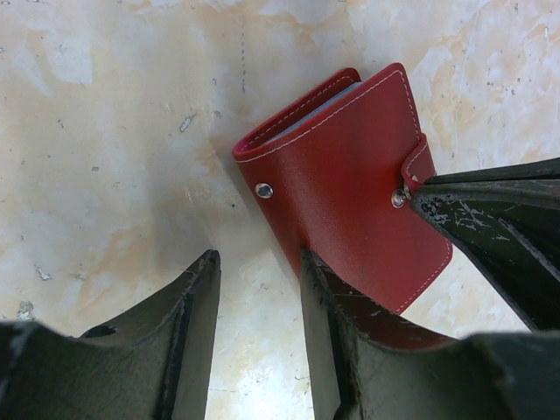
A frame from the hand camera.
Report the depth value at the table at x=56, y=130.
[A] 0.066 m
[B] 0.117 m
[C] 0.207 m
B
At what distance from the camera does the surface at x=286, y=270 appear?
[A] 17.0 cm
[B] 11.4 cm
A
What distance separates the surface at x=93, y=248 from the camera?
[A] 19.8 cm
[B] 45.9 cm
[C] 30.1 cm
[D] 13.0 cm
D
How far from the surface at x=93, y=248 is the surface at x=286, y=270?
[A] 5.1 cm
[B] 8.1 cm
B
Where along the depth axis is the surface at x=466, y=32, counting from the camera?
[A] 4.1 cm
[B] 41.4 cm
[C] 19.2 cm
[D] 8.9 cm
C
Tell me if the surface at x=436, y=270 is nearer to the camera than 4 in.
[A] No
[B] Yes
A
